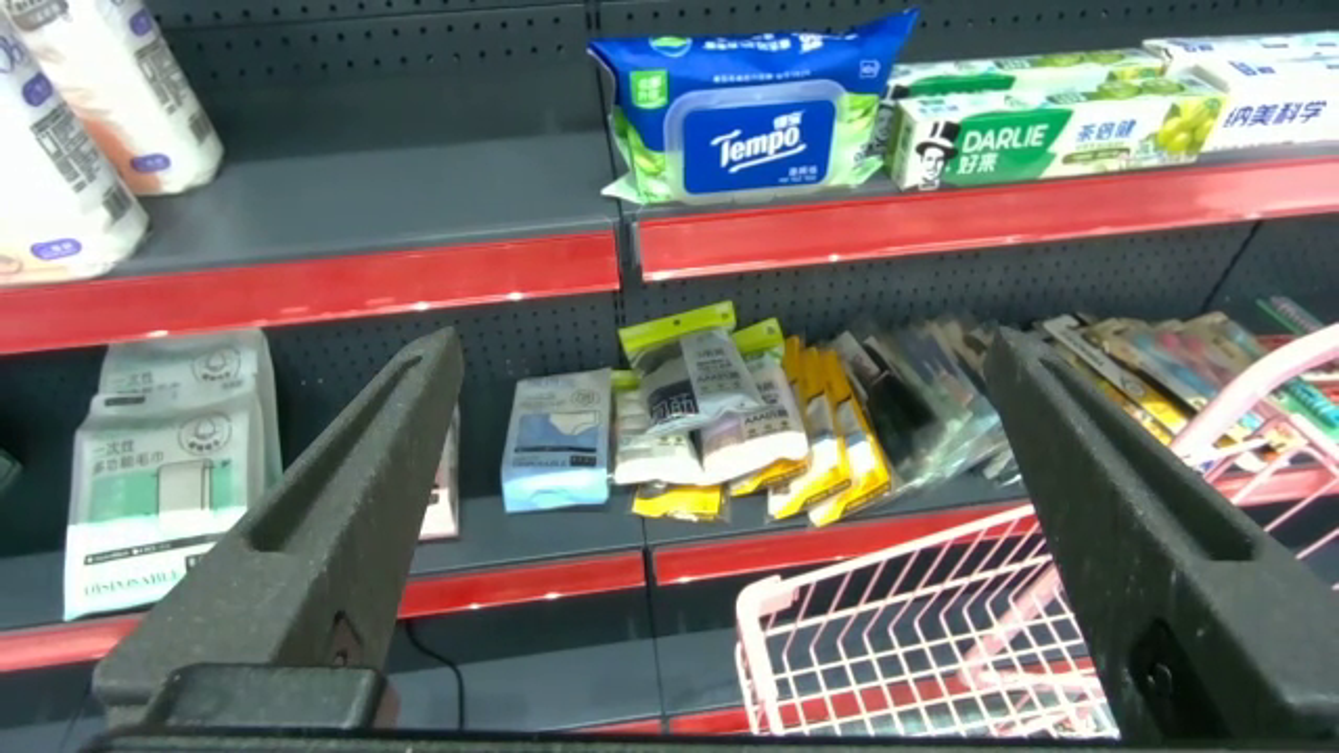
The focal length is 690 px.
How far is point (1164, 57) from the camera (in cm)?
50.4
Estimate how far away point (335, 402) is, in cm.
90.5
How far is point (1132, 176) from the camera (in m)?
0.483
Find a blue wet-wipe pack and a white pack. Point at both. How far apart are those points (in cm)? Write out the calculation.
Blue wet-wipe pack: pixel (745, 111), depth ≈ 41.2 cm
White pack: pixel (95, 40), depth ≈ 42.9 cm
Difference across the image ≈ 40.6 cm
Depth difference = 42.9 - 41.2 = 1.7 cm
Distance = √(difference across the image² + depth difference²) = √(40.6² + 1.7²) = 40.6 cm
